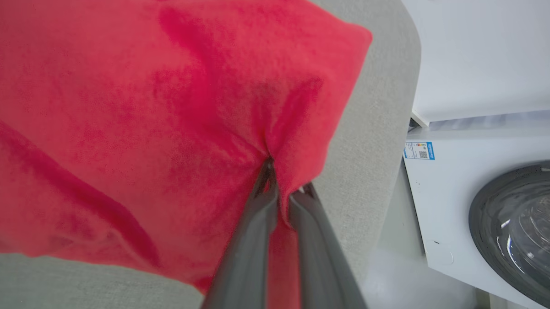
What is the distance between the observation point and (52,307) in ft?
0.452

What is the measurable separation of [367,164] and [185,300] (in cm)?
23.0

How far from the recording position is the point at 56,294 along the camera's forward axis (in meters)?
0.139

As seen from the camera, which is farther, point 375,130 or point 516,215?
point 516,215

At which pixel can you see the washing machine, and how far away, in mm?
(491, 207), 651 mm

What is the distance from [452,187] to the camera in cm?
75.9

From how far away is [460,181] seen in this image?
2.401ft

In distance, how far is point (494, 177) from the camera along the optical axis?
63.8cm

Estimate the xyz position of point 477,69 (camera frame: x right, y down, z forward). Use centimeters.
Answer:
(53.9, -22.6, 56.2)

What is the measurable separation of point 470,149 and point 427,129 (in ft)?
0.560

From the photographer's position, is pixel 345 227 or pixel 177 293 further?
pixel 345 227

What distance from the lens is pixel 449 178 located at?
0.761m

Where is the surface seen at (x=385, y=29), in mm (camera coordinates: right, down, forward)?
(148, -169, 292)

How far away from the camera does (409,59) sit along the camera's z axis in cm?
32.7

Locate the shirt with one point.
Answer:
[125, 125]

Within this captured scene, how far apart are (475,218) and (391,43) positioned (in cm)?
64.7

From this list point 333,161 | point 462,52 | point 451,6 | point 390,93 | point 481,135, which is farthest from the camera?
point 481,135

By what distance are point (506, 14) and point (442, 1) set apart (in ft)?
0.422

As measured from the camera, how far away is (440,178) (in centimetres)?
78.8
